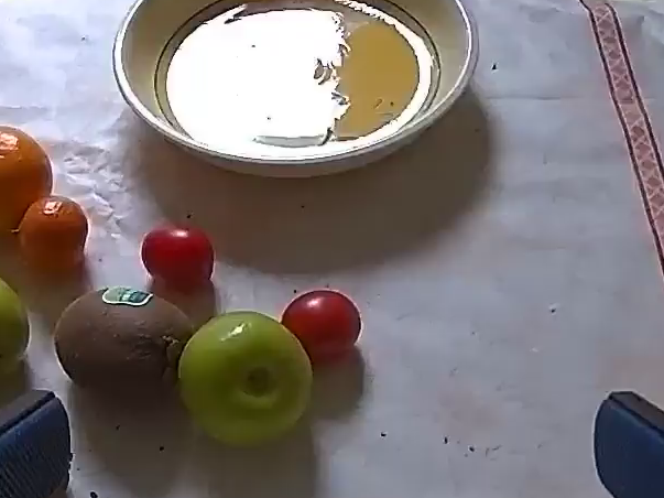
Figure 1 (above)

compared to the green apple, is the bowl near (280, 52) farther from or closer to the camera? farther
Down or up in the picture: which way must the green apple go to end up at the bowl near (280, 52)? up
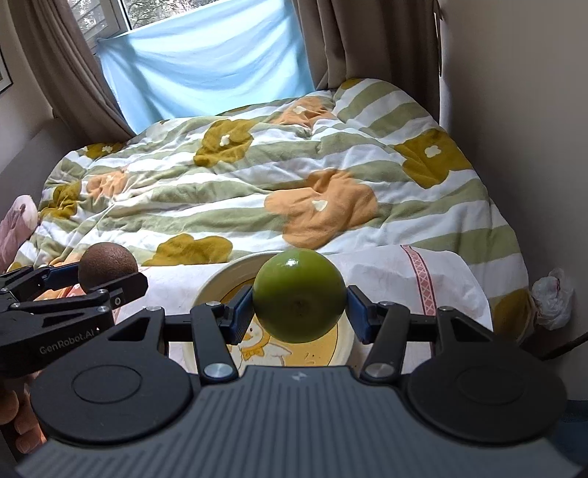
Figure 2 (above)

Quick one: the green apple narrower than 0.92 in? no
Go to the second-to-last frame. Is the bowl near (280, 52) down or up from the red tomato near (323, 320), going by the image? up
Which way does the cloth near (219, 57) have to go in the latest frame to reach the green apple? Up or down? down
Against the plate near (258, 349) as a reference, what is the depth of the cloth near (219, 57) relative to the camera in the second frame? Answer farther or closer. farther
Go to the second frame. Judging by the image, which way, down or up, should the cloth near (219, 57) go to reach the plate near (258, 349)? down
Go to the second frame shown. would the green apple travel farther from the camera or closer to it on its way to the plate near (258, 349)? farther
